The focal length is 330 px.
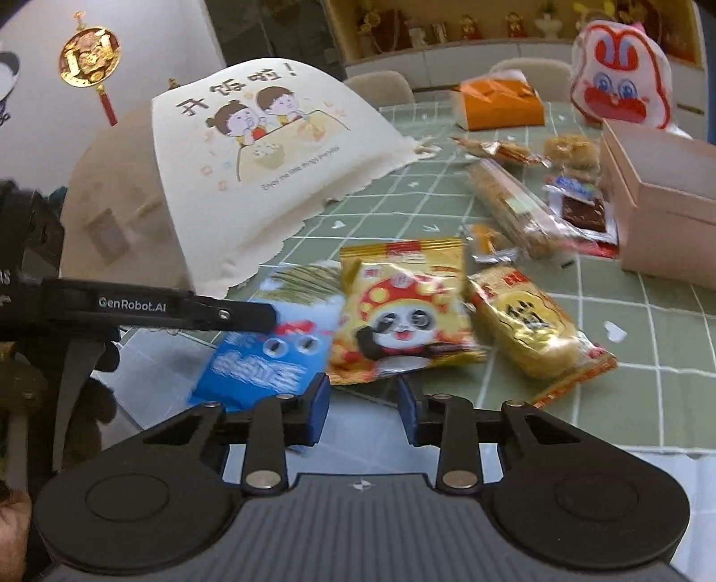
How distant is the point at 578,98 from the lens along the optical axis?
0.425 metres

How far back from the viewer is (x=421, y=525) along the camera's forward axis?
0.146 feet

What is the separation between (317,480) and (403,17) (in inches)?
73.72

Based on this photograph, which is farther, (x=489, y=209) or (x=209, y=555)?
(x=489, y=209)

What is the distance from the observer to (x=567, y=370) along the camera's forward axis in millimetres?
137

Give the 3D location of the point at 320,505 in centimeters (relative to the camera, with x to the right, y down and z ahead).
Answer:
(-0.7, 3.5, 5.0)

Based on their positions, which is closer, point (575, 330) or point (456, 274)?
point (575, 330)

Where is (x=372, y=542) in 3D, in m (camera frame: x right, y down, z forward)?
(0.002, 0.037, 0.041)

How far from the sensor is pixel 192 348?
0.248 meters

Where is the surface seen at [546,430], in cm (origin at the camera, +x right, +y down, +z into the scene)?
(4.8, 3.3, 7.2)

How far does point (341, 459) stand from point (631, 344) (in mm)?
174

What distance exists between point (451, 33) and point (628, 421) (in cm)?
172.0

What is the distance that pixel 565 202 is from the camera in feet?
0.781

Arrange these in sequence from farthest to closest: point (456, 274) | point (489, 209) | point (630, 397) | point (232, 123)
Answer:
point (232, 123), point (489, 209), point (456, 274), point (630, 397)

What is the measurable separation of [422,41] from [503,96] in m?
1.112

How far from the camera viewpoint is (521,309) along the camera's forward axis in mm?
161

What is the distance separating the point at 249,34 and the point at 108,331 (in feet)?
6.869

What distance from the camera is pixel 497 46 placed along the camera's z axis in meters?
0.971

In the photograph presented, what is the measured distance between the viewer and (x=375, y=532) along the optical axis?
0.044 meters

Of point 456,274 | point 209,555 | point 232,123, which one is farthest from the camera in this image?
point 232,123

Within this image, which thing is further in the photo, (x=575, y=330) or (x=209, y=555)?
(x=575, y=330)

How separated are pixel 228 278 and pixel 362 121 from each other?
0.935 feet

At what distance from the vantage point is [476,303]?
18.1 cm
